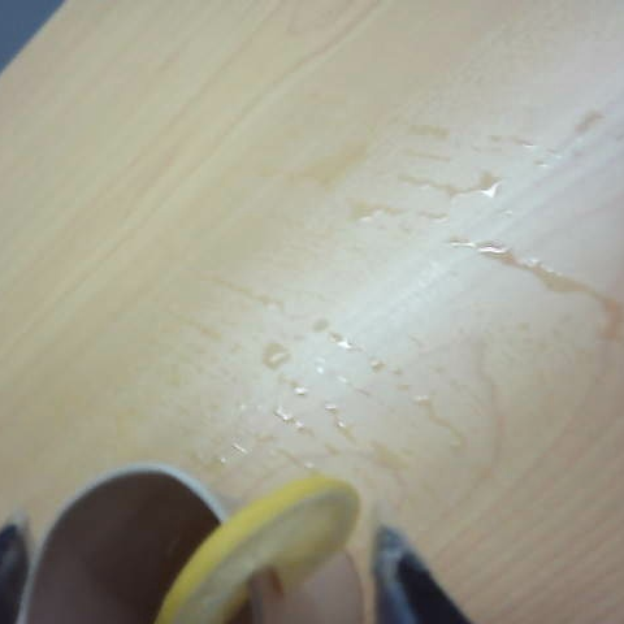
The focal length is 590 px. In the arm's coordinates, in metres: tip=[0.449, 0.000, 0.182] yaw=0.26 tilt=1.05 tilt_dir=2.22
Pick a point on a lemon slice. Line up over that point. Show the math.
Lemon slice: at (268, 545)
Going straight down, the gripper lands at: (322, 561)
Offset right in the image ~ -0.006 m
Offset up in the image ~ 0.003 m
Image right, in the arm's axes = (cos(yaw), sin(yaw)) = (cos(0.26), sin(0.26)) = (0.966, 0.257)
Image up, in the arm's axes = (-sin(yaw), cos(yaw)) = (-0.257, 0.966)
Move = offset right * image right + offset up * image up = -0.006 * (0.966, 0.257) + 0.003 * (-0.257, 0.966) = (-0.007, 0.001) m
New position = tip + move = (0.449, 0.000) + (-0.007, 0.001) = (0.442, 0.001) m
Length of the move = sqrt((-0.007)**2 + 0.001**2) = 0.007 m
Lined up before the move (within 0.02 m)? 0.007 < 0.02, so yes
